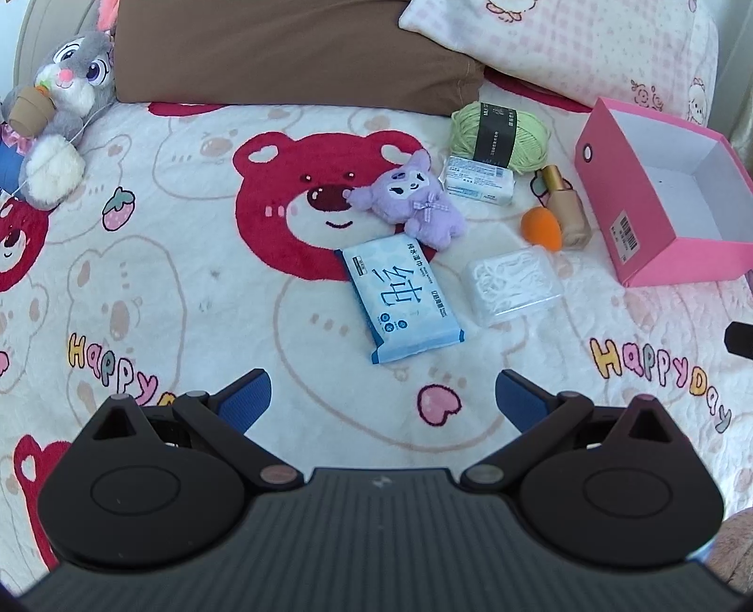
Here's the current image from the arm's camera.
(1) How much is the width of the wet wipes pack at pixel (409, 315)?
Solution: ~7.2 centimetres.
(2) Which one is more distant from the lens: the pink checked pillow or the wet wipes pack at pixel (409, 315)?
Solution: The pink checked pillow.
